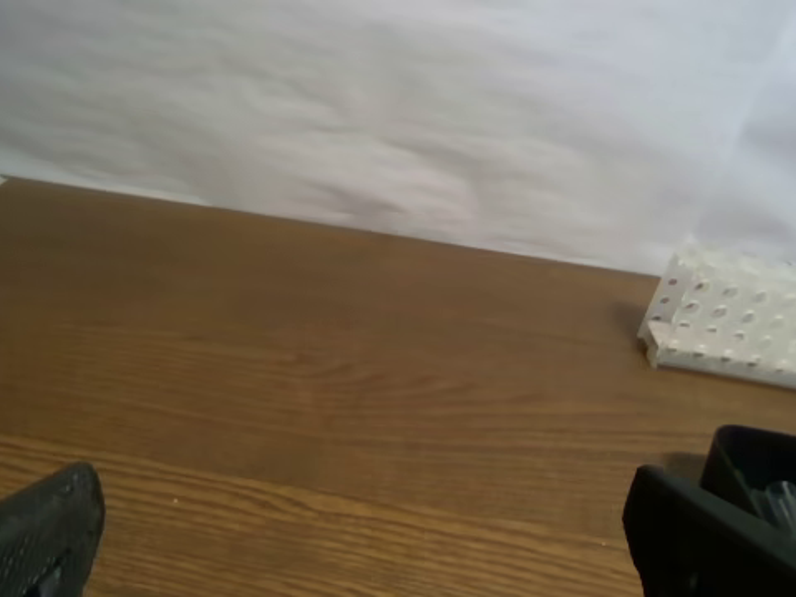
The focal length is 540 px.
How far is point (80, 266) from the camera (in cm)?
49.5
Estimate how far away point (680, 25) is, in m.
0.501
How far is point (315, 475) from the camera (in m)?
0.317
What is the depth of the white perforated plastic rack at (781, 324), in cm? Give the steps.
Real span ~ 10.0 cm
Edges: (763, 382), (785, 265)
Apparent span = sqrt((785 - 763)**2 + (382 - 265)**2) = 119 px
Depth = focal length * real span / apparent span = 540 * 10.0 / 119 = 45.4 cm
